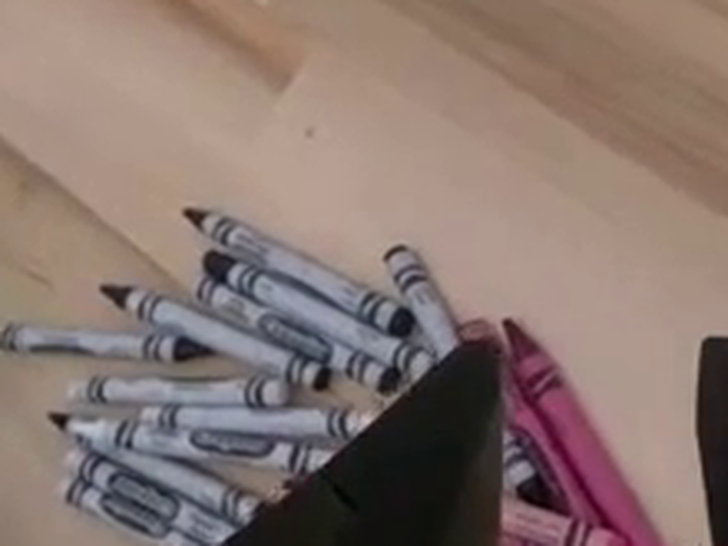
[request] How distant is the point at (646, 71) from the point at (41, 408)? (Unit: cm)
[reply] About 23.3 centimetres.
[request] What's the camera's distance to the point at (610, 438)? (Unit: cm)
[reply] About 29.3 centimetres.
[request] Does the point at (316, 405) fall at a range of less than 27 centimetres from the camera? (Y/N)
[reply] N.
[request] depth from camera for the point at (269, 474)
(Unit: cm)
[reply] About 33.9 centimetres.
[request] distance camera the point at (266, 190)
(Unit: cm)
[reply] About 36.0 centimetres.
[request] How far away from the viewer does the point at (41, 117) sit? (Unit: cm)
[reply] About 41.1 centimetres.
